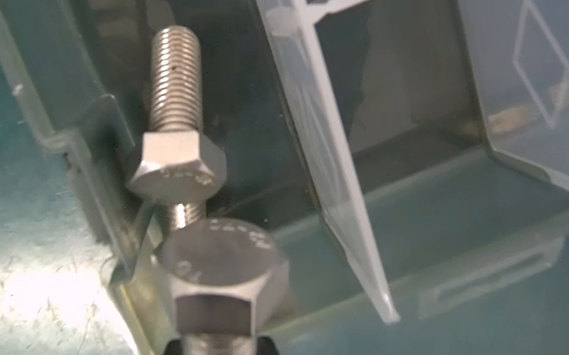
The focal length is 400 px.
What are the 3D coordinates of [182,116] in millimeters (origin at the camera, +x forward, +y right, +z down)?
(100, -26, -15)

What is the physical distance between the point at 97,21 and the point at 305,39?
0.078 meters

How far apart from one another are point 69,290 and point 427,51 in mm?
155

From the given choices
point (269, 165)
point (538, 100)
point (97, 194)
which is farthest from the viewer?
point (269, 165)

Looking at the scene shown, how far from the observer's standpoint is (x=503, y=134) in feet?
0.493

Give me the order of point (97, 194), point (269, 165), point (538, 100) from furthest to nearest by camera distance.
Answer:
1. point (269, 165)
2. point (538, 100)
3. point (97, 194)

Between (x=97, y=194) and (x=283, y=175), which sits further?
(x=283, y=175)

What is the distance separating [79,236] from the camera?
0.468 feet

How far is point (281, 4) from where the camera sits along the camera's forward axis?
0.093 meters

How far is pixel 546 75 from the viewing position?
121 millimetres

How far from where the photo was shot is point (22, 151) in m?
0.129

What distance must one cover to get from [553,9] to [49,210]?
162 mm

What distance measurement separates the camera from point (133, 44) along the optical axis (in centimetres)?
12.5

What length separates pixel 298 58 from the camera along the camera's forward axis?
0.097 m

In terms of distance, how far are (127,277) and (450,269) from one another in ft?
0.284

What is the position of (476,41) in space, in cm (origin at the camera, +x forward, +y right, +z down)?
(14.4, 6.2, -4.3)

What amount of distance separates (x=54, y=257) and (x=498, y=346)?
0.184 meters

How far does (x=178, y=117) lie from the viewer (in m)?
0.100

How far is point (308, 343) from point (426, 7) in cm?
12.9

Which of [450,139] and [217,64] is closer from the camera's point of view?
[217,64]

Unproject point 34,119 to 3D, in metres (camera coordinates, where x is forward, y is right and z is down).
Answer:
(0.084, -0.057, -0.012)

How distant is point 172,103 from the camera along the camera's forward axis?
100mm
